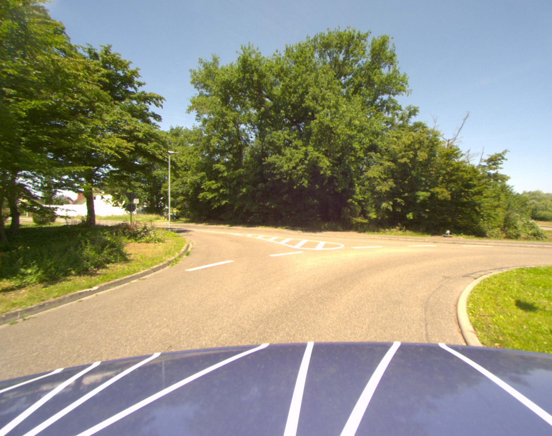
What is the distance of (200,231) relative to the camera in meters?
22.0

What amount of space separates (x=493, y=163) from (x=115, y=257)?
916 inches

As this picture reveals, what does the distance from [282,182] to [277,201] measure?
1.88 metres

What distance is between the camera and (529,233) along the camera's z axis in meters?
18.7

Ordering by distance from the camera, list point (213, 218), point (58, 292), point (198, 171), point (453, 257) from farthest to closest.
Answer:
point (213, 218) > point (198, 171) > point (453, 257) > point (58, 292)

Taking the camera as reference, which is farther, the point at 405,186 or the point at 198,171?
the point at 198,171

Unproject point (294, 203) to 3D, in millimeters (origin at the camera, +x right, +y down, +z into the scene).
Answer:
(2177, -1596, 27333)

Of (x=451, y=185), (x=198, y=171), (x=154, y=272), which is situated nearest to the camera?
(x=154, y=272)

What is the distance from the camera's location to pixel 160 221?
39.2 meters

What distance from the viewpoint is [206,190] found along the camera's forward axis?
27888 millimetres

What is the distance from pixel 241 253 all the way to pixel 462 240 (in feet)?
42.5

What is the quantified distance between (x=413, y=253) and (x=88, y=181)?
1682cm

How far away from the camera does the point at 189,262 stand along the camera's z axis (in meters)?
9.27

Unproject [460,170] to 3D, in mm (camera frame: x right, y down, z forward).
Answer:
(11552, -2980, 14507)

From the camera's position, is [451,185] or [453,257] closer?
[453,257]

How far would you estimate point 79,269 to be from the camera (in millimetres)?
6685

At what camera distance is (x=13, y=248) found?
10579 millimetres

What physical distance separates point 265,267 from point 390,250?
624 centimetres

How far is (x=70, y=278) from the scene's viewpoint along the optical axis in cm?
634

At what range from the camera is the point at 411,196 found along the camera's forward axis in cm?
1751

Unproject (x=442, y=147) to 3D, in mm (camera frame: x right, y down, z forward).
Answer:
(11556, -4925, 16211)

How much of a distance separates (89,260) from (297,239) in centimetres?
1055
